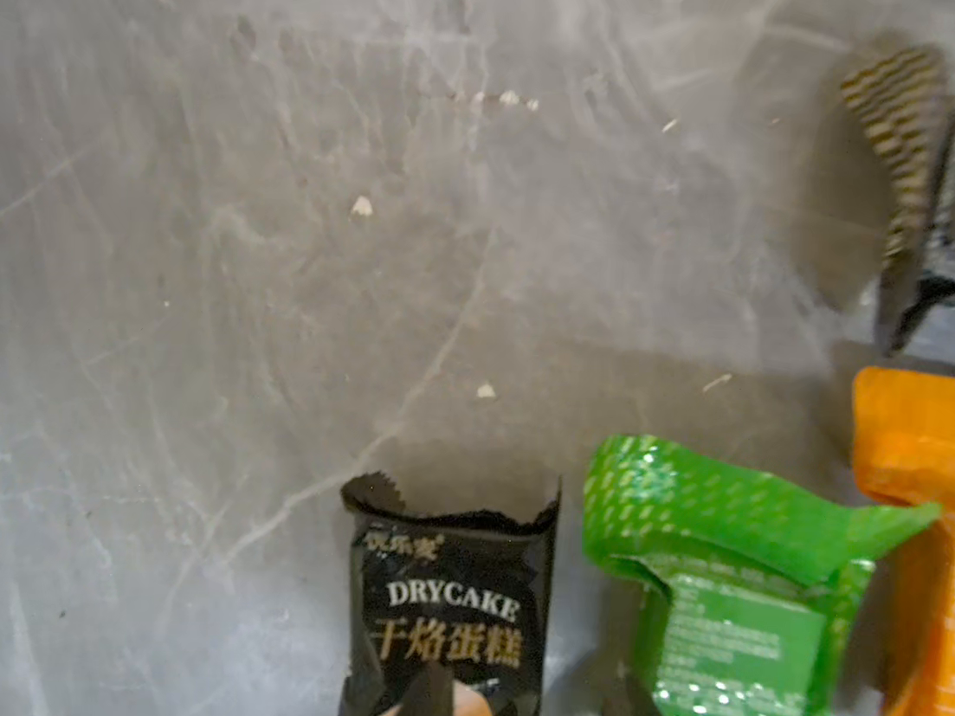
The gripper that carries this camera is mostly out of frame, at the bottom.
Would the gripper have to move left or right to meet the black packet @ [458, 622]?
left
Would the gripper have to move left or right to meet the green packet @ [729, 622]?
right
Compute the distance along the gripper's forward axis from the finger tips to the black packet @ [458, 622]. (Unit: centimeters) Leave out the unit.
2.5
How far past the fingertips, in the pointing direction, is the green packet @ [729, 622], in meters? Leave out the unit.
0.023
